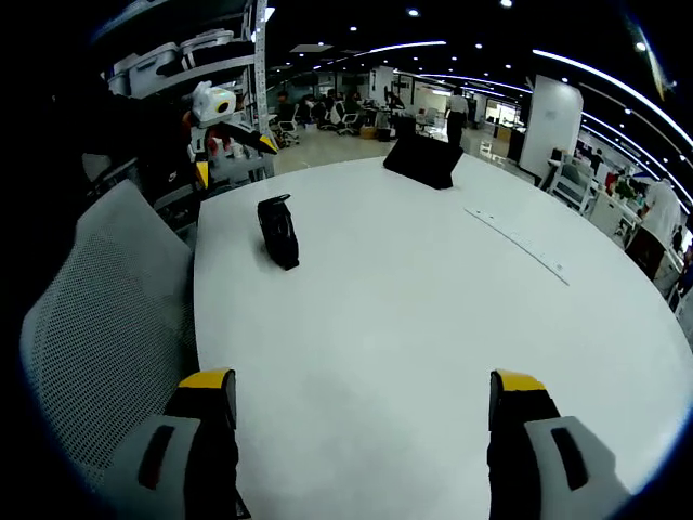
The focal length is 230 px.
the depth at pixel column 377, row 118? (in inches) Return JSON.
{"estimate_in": 152.8}
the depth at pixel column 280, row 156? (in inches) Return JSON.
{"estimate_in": 125.3}
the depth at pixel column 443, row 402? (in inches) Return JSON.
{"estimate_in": 7.6}
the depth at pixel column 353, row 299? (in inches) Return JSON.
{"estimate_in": 11.7}
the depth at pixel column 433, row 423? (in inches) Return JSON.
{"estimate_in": 7.0}
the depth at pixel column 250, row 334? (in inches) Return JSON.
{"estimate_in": 9.9}
